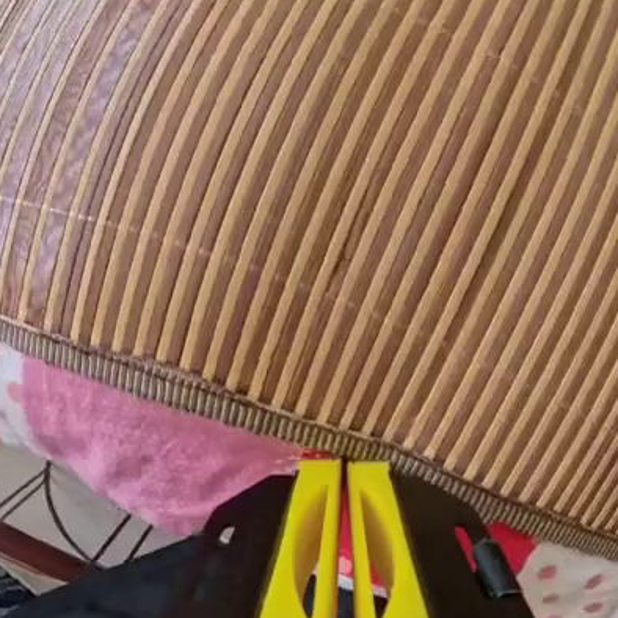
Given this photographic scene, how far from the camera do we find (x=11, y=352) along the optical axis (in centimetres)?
19.0

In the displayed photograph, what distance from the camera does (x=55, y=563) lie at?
1029mm

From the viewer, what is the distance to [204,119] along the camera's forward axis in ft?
0.58

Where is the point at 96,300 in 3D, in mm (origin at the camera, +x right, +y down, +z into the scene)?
(-89, -8, 180)

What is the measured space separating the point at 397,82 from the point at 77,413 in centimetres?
19.8

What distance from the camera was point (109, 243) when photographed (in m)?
0.18

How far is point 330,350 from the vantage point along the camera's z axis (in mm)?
175

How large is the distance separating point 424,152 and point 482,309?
66 millimetres

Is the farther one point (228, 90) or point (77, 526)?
point (77, 526)

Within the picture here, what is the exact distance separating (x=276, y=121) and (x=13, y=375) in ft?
0.54

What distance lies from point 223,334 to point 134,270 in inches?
1.83

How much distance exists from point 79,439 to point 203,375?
0.08 m

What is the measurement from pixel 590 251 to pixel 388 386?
106 mm

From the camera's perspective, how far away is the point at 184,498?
20.3 centimetres

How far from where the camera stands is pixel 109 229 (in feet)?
0.59

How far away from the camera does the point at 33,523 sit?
1052 mm

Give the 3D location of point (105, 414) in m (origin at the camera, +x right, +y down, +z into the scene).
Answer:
(-0.095, 0.043, 0.191)

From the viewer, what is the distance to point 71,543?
1.03 metres

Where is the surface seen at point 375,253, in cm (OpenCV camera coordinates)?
(2.5, -2.2, 17.4)

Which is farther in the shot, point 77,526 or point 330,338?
point 77,526

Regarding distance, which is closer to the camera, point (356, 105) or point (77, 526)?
point (356, 105)
